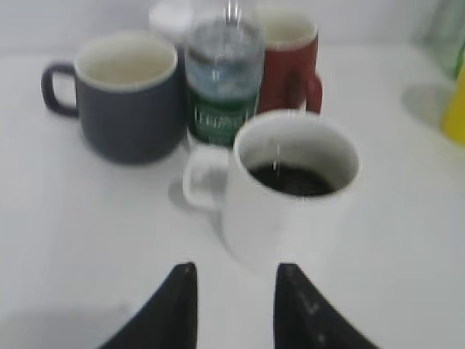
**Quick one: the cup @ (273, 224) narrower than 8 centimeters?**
nope

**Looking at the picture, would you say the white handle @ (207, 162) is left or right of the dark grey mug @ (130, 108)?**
right

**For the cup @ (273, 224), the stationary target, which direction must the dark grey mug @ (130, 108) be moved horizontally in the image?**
right

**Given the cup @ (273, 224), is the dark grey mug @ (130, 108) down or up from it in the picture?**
up

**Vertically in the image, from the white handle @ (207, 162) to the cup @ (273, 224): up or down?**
down

